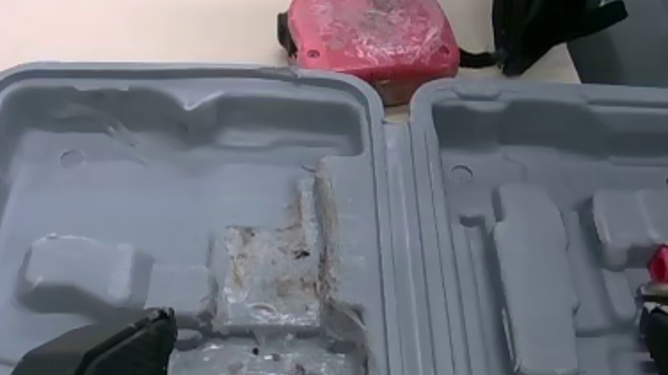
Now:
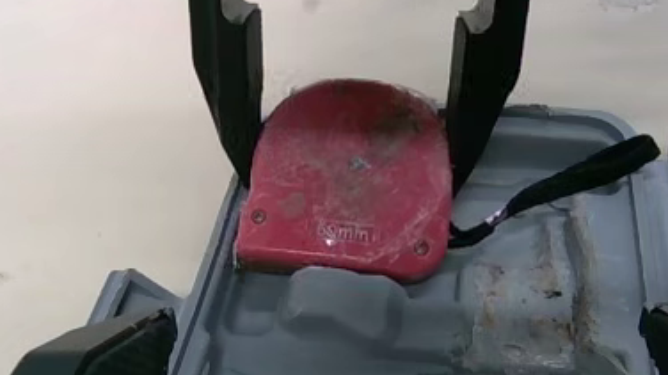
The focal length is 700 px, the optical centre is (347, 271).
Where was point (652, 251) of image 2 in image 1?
[392, 210]
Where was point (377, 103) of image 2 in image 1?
moved
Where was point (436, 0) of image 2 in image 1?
out of view
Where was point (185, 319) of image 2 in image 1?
out of view
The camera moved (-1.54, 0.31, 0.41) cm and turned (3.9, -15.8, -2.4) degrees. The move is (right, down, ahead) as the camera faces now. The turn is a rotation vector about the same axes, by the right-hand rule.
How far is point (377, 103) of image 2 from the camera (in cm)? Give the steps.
Same point in image 1: it moved, so can't triangulate
Depth ≈ 20.9 cm
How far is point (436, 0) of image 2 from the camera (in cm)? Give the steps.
Same point in image 1: out of view, so can't triangulate
Depth ≈ 30.7 cm
